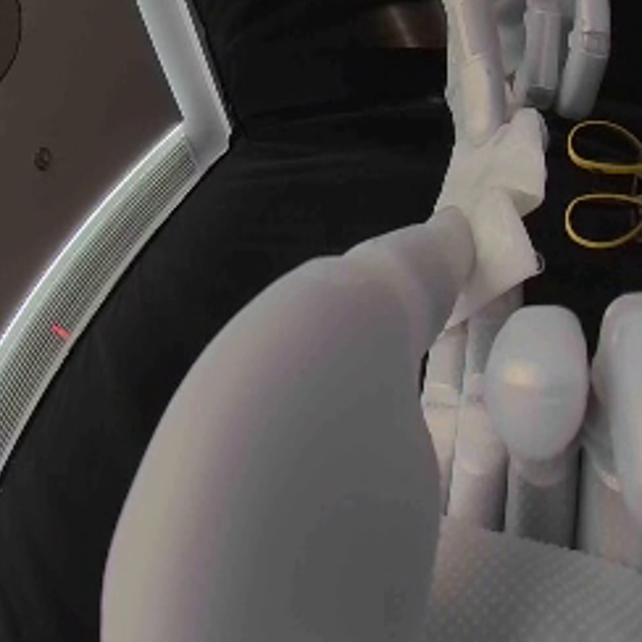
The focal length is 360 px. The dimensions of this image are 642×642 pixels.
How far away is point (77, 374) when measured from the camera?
1.122 metres

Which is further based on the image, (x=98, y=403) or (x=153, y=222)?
(x=153, y=222)

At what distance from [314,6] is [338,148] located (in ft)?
1.451

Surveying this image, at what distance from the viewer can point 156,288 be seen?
1.199 m

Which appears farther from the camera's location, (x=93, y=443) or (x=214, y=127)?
(x=214, y=127)

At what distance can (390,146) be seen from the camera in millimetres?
1115

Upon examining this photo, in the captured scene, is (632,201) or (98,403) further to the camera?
(98,403)

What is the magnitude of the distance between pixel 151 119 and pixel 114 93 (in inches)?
7.28

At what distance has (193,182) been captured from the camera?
1.542 metres

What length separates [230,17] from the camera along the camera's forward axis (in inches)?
50.95

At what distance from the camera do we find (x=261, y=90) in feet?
4.797

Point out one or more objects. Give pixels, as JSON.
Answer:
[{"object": "mask", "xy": [506, 214]}, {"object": "yellow-handled scissors", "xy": [617, 172]}]

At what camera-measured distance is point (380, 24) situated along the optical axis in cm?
106.8

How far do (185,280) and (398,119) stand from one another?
0.857 meters

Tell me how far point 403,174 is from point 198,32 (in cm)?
107.4

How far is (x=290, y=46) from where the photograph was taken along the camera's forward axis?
1274 millimetres

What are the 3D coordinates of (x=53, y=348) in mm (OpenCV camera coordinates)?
(-1028, 70, 1182)

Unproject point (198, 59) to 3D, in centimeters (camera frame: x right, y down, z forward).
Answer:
(-55.3, -90.2, 138.0)
